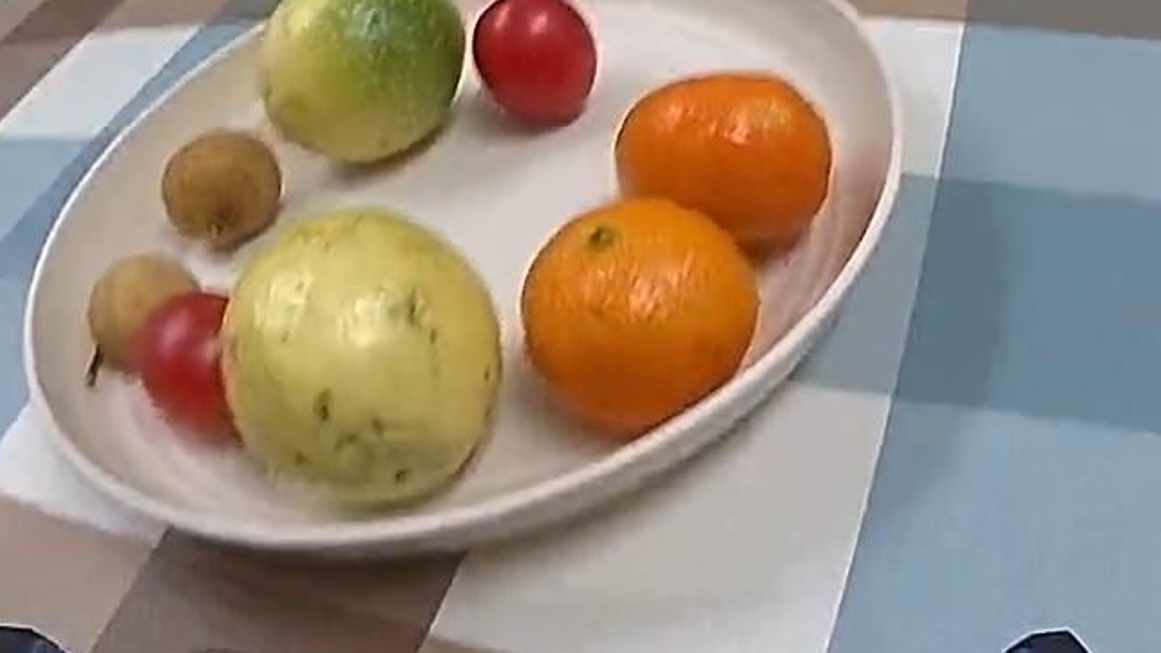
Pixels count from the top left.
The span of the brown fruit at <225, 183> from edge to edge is 3.2 cm.
